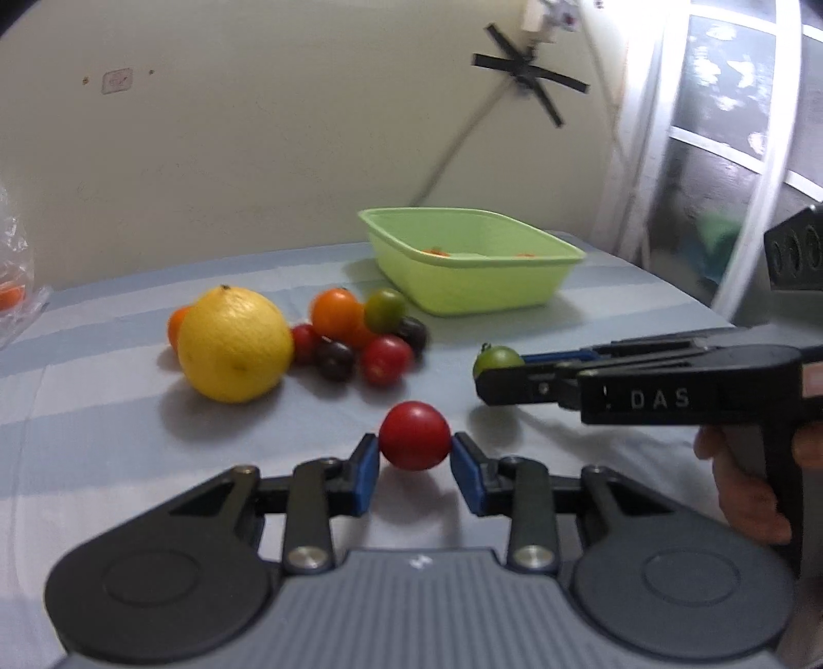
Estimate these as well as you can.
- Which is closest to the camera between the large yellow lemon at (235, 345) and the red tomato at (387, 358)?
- Closer: the large yellow lemon
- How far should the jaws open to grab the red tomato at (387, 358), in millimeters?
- About 30 millimeters, judging by the image.
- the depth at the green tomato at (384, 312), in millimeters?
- Estimated at 217 millimeters.
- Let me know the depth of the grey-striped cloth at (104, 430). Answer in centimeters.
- Maybe 15.7 centimeters.
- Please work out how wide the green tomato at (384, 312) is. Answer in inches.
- I'd put it at 0.9 inches.
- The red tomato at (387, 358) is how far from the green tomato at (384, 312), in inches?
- approx 1.1 inches
